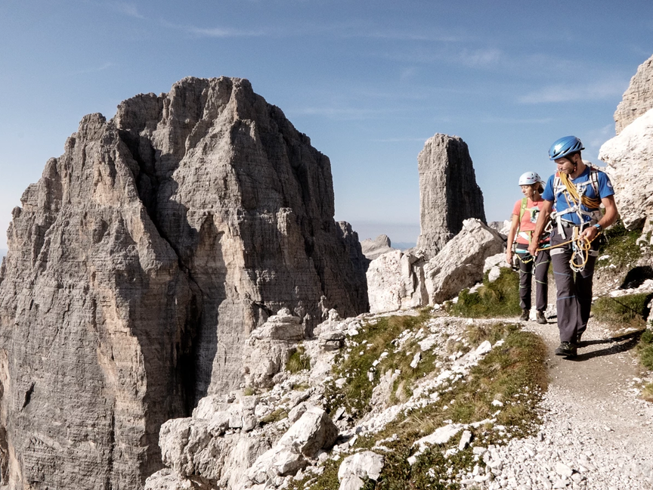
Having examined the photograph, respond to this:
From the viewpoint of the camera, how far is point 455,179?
140 ft

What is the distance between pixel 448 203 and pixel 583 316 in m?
34.1

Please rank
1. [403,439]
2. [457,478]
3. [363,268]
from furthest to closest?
[363,268] → [403,439] → [457,478]

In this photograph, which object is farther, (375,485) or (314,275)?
(314,275)

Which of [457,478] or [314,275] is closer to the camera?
[457,478]

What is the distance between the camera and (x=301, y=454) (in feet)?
24.6

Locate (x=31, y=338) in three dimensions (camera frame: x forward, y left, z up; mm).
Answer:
(38573, 21106, -6661)

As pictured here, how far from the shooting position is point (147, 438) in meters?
35.1

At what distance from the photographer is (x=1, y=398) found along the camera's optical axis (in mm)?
42106

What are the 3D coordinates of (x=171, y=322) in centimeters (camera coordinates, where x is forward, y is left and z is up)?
(3779, 1080, -539)

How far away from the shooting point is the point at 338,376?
12216mm

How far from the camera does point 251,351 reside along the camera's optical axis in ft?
53.2

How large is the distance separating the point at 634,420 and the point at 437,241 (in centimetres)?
3577

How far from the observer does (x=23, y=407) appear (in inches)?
1499

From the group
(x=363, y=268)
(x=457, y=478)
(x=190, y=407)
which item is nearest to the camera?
(x=457, y=478)

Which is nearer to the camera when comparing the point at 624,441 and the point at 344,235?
the point at 624,441

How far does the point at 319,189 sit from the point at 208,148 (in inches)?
410

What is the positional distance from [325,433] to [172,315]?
1255 inches

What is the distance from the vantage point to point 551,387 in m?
7.57

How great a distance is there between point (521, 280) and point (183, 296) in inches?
1209

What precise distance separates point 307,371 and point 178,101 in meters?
35.0

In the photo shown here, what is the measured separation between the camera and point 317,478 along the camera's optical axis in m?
6.98

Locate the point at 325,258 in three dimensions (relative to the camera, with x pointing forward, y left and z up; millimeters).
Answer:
(42034, 116, -1073)
